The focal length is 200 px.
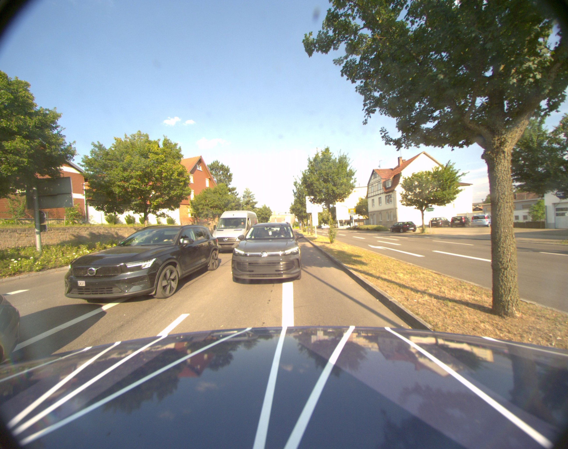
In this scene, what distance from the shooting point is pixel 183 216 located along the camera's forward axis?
32.7 meters

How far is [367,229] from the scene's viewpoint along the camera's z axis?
37140 millimetres

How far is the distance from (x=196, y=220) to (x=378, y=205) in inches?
1354

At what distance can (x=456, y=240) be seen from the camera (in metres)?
15.7

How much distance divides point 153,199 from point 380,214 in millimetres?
37004

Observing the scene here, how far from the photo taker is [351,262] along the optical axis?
766 cm

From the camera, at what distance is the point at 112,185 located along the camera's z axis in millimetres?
13147

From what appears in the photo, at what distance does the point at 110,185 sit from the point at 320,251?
14306 millimetres

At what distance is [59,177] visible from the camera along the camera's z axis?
9177 millimetres

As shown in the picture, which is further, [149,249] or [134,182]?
[134,182]

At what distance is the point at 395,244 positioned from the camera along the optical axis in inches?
548

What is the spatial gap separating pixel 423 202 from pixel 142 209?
26896mm

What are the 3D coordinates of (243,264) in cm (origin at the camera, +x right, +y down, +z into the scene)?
(-98, 89, 467)

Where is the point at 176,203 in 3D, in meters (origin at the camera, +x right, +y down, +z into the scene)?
(-10.03, -2.12, 18.35)

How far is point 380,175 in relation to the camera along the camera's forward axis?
122ft

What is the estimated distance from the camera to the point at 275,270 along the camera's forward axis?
16.1 ft

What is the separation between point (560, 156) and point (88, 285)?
815 inches

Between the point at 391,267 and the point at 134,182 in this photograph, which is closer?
the point at 391,267

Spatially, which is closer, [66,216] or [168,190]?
[168,190]

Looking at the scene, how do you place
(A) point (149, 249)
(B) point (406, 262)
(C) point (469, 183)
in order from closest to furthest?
(A) point (149, 249), (B) point (406, 262), (C) point (469, 183)

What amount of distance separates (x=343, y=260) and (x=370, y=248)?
5101 millimetres

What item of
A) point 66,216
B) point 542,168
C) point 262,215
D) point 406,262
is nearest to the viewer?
point 406,262

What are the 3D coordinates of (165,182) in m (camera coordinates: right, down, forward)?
(-8.69, -3.23, 14.54)
